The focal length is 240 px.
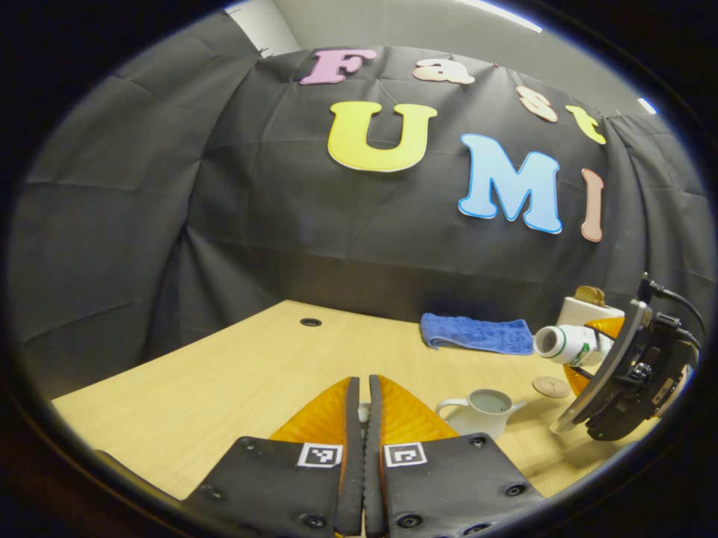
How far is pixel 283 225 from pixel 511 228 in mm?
713

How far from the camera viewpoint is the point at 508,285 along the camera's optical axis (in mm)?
629

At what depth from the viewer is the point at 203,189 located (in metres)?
0.675

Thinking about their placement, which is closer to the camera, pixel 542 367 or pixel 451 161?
pixel 542 367

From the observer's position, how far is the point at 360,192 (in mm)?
674

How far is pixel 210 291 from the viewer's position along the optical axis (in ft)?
2.378

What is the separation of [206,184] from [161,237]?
272 millimetres

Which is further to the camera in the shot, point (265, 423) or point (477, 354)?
point (477, 354)

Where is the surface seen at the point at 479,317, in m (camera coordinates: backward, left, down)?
(-0.660, -0.379, 0.174)

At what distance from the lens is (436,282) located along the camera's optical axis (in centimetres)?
67.0

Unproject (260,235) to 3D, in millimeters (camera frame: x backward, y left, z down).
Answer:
(-707, 316, -122)

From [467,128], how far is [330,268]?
733 mm

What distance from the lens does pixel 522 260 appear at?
0.616 metres

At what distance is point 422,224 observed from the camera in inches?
26.03

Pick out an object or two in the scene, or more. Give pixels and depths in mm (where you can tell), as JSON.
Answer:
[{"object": "wooden table", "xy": [238, 381], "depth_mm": 272}, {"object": "blue cloth", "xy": [476, 333], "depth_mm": 565}, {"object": "teapot", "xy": [484, 411]}]

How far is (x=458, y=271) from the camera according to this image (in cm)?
65.3

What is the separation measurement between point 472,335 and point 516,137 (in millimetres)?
803

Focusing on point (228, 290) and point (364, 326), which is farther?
point (228, 290)
